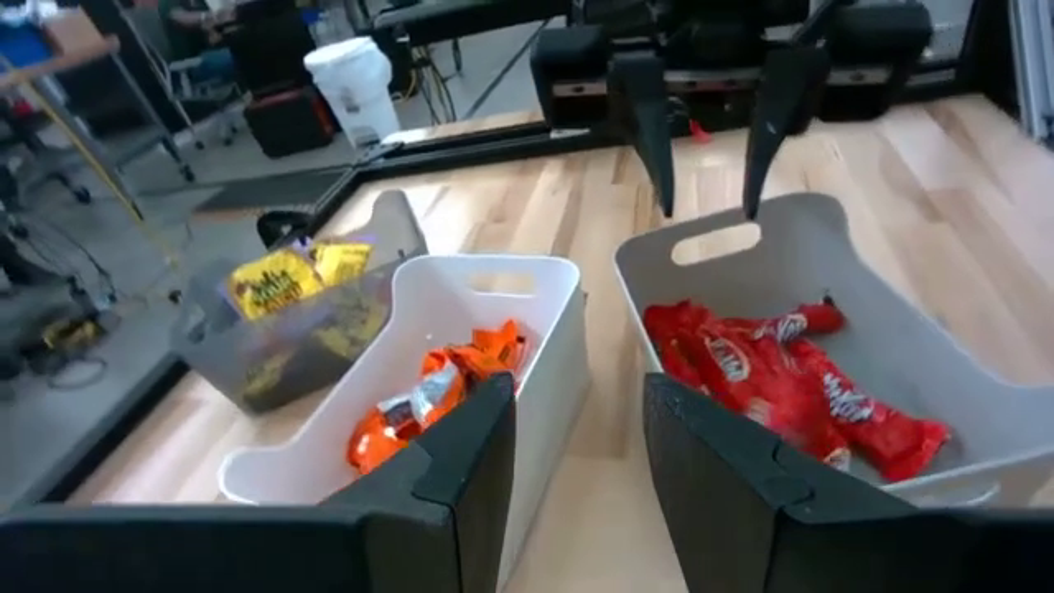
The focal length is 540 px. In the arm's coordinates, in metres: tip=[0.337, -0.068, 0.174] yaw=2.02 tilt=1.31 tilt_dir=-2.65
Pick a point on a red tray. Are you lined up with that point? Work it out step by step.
Red tray: pixel (788, 247)
Where the gripper would land if lowered vertically: below the picture
Gap right in the picture ~ 0.135 m
Gap up in the picture ~ 0.219 m
Picture right, in the arm's axes = (cos(yaw), sin(yaw)) = (cos(2.02), sin(2.02)) = (-0.434, 0.901)
Picture up, in the arm's axes = (-sin(yaw), cos(yaw)) = (-0.901, -0.434)
Move = gap right * picture right + gap up * picture up = 0.135 * (-0.434, 0.901) + 0.219 * (-0.901, -0.434) = (-0.256, 0.027) m
New position = tip + move = (0.337, -0.068) + (-0.256, 0.027) = (0.081, -0.041) m
Length of the move = sqrt((-0.256)**2 + 0.027**2) = 0.257 m
Lined up (within 0.02 m)? 0.257 >= 0.02, so no
